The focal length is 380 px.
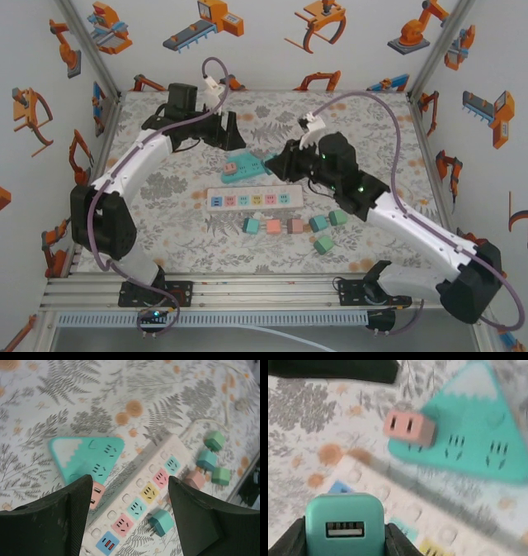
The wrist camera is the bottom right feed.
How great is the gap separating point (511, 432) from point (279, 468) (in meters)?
0.302

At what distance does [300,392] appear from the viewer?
0.551 metres

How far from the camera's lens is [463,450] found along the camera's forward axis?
1.284ft

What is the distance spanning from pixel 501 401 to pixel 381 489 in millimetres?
149

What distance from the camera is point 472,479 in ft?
1.347

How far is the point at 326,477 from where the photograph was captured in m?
0.475

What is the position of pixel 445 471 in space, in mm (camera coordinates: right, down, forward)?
(51, 16, 424)

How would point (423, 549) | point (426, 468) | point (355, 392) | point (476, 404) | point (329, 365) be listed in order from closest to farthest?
point (329, 365) < point (423, 549) < point (476, 404) < point (426, 468) < point (355, 392)

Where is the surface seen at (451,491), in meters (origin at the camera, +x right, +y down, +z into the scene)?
(0.057, 0.036, 0.413)

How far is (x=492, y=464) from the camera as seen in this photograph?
37.7cm

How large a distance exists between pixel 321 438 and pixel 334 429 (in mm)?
22

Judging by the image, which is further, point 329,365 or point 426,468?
point 426,468

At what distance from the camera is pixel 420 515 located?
38.1 centimetres

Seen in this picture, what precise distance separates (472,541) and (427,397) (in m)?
0.193

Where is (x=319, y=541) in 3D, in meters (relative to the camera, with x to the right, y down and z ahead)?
(-0.025, 0.027, 0.119)

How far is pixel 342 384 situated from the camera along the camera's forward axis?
0.528 m

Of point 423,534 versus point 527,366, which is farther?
point 527,366

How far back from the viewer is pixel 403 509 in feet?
1.278

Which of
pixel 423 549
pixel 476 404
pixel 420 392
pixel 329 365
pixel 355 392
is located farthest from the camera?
pixel 355 392

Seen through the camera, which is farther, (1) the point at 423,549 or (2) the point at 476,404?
(2) the point at 476,404

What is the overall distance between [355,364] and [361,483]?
213 millimetres

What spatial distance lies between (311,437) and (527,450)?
277mm

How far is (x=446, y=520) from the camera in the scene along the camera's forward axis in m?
0.371
